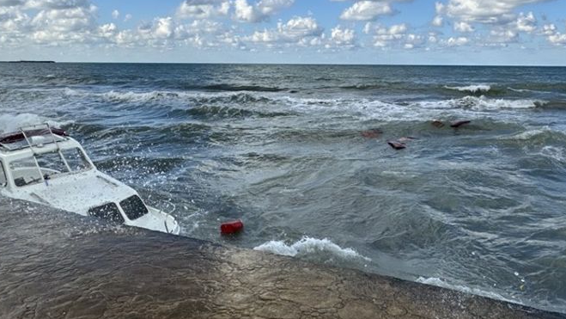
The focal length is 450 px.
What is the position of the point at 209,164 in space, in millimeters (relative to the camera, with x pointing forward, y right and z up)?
(16305, -2400, -118)

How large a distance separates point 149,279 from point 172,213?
26.0ft

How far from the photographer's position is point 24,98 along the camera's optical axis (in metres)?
41.3

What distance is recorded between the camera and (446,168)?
13898 mm

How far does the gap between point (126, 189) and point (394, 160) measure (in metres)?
9.05

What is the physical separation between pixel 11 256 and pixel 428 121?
21187 mm

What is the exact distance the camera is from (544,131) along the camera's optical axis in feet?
59.7

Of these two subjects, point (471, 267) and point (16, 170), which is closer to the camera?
point (471, 267)

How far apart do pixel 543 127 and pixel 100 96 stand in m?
35.8

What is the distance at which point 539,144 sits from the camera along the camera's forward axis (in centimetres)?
1670

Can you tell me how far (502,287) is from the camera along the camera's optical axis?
685 cm

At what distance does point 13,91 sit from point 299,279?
169 feet

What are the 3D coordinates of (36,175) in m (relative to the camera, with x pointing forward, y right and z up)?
(10.92, -5.31, -0.30)

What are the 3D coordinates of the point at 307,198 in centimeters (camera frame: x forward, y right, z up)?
(1212, 71, -99)

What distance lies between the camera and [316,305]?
3.25 m

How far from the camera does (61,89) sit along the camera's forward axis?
50.9m

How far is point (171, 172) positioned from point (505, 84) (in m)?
46.0

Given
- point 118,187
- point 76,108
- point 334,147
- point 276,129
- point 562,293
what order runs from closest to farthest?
1. point 562,293
2. point 118,187
3. point 334,147
4. point 276,129
5. point 76,108

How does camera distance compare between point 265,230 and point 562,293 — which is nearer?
point 562,293

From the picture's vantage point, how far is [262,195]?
1265 cm

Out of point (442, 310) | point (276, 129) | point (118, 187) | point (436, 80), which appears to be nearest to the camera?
point (442, 310)

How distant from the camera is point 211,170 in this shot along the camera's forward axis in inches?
610

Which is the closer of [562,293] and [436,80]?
[562,293]
